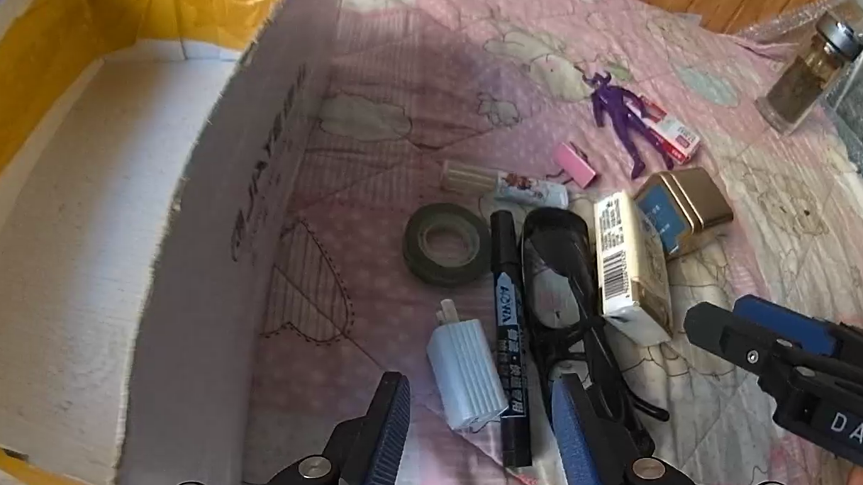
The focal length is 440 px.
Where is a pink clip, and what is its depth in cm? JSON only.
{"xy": [578, 160], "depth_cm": 27.5}
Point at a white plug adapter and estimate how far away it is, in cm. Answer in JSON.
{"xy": [465, 372], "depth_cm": 18.9}
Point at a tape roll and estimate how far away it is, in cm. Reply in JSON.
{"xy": [447, 241], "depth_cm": 23.3}
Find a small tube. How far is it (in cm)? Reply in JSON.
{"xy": [527, 188], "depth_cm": 25.3}
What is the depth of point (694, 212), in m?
0.234
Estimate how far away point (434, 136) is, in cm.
26.5
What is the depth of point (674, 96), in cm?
38.3
